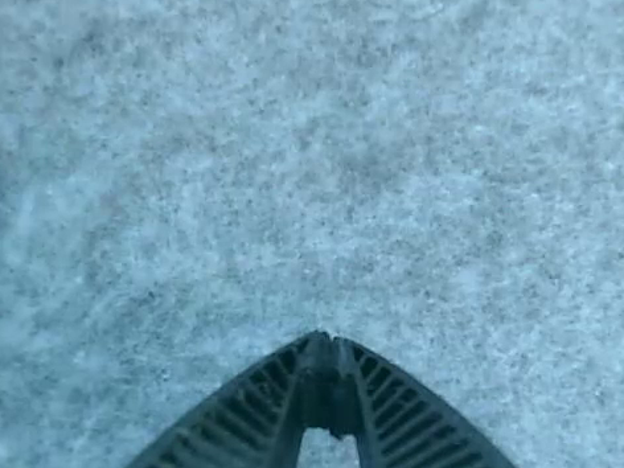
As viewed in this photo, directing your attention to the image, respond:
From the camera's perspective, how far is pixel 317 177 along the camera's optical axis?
14.1cm

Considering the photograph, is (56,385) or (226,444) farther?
(56,385)

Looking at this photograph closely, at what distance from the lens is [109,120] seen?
15.0 centimetres

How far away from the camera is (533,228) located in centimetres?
13.3

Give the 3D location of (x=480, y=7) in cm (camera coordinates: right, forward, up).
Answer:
(4.1, 14.2, 5.5)

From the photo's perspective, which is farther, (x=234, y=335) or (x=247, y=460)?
(x=234, y=335)

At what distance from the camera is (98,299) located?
143 mm

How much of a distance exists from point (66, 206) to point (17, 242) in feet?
0.046

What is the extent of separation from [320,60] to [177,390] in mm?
84

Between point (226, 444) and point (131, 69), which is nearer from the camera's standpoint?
point (226, 444)

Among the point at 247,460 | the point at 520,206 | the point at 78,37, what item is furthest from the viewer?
the point at 78,37

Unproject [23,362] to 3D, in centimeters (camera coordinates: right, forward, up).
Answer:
(-6.5, 14.3, -2.9)

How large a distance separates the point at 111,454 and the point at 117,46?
96 millimetres

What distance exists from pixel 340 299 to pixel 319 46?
6.1 centimetres

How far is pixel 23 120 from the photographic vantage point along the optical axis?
15.3cm

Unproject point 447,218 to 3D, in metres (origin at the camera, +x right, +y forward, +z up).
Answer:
(0.031, 0.136, 0.004)

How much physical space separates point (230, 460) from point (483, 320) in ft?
0.218

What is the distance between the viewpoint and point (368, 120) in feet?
0.464

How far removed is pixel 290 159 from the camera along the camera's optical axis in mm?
143

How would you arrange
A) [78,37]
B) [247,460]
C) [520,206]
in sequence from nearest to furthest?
1. [247,460]
2. [520,206]
3. [78,37]

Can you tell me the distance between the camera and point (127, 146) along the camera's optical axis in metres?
0.149

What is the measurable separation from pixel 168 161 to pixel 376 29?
0.194 ft

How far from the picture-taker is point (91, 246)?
0.146 metres
